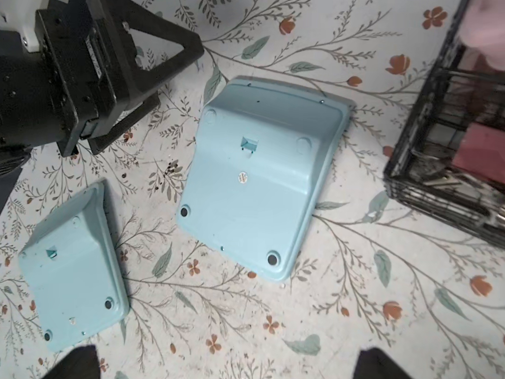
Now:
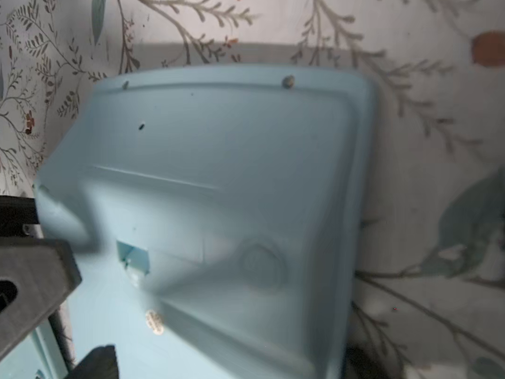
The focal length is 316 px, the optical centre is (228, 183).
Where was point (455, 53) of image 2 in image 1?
[378, 150]
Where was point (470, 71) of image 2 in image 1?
[382, 156]
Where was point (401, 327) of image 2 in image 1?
[353, 242]
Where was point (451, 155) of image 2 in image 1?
[374, 181]
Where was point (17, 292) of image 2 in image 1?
moved
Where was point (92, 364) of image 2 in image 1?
on the gripper
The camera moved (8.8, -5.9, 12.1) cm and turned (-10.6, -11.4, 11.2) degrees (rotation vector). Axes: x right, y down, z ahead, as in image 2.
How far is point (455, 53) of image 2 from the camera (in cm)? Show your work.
Same point in image 1: (378, 150)
Lens distortion: small, but non-square pixels can throw off triangulation
Depth ≈ 7.4 cm
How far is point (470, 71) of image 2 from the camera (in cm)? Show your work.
Same point in image 1: (382, 156)
Lens distortion: small, but non-square pixels can throw off triangulation
Depth ≈ 7.3 cm
